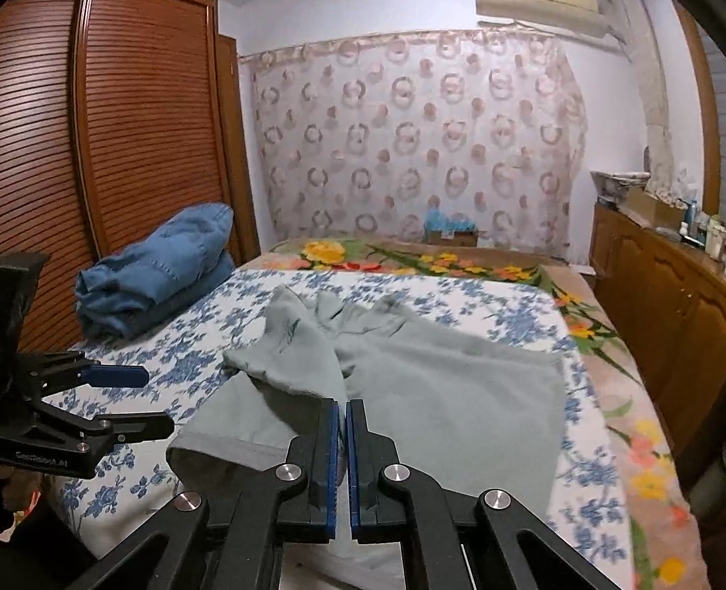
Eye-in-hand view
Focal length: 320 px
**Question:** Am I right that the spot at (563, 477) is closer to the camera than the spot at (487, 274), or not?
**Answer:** Yes

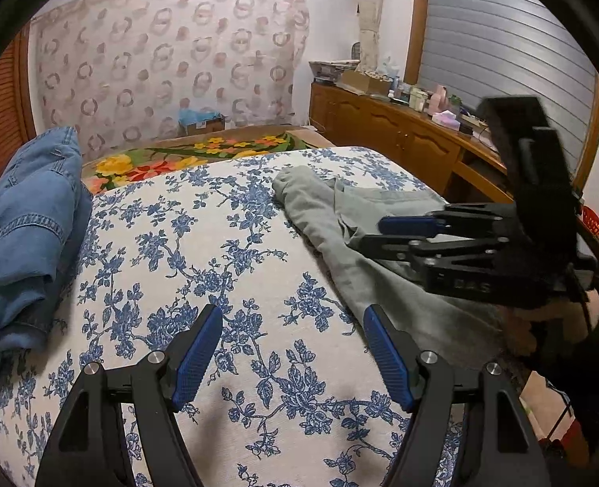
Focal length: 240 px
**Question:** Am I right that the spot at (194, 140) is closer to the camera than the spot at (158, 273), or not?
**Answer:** No

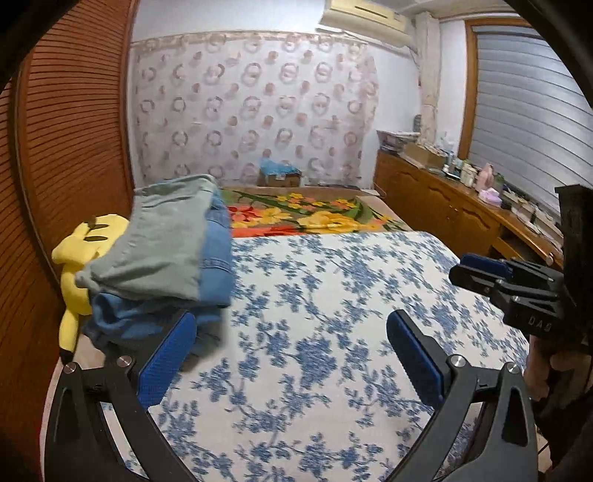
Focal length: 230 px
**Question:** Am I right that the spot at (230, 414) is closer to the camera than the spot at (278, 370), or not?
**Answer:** Yes

